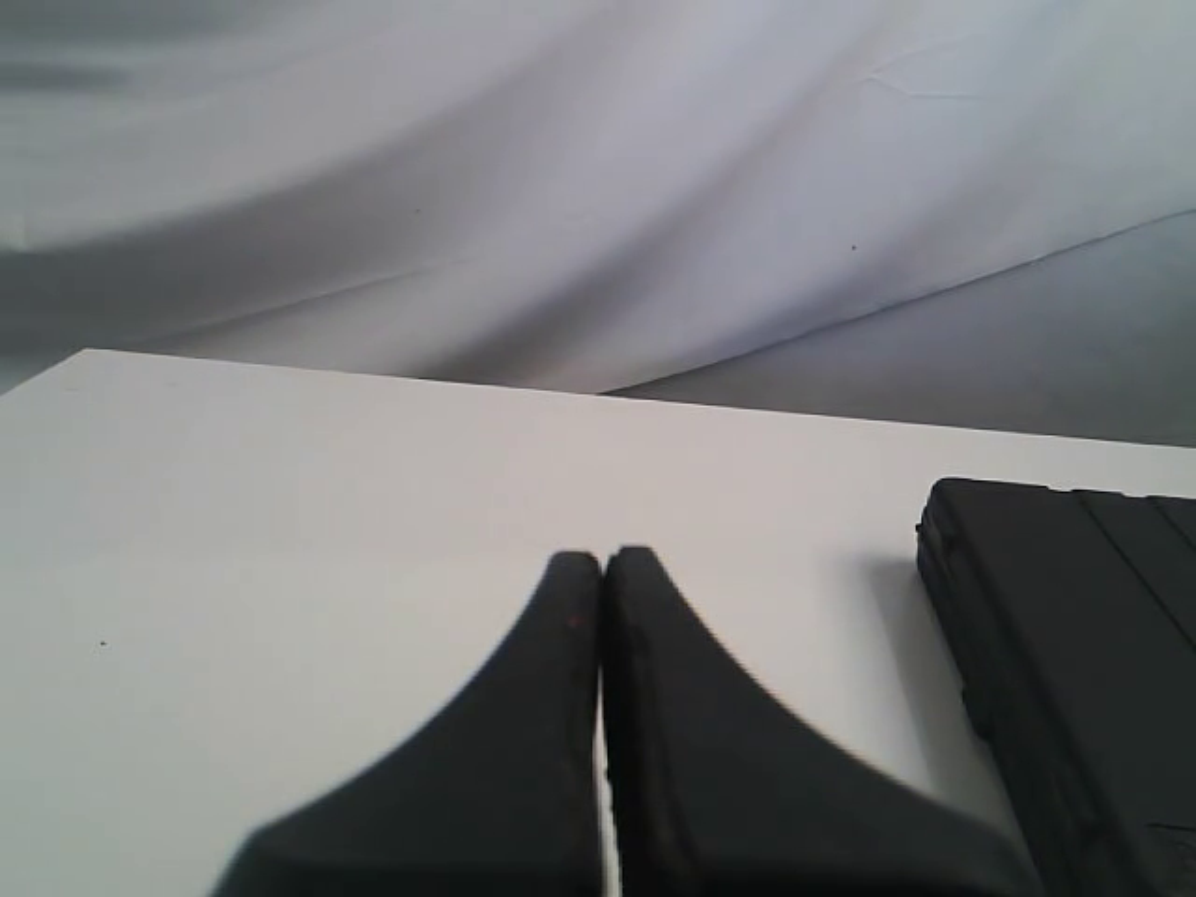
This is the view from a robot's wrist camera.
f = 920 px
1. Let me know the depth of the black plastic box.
14.6 inches
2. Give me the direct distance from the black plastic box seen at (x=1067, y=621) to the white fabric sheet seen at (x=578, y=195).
24.3 inches
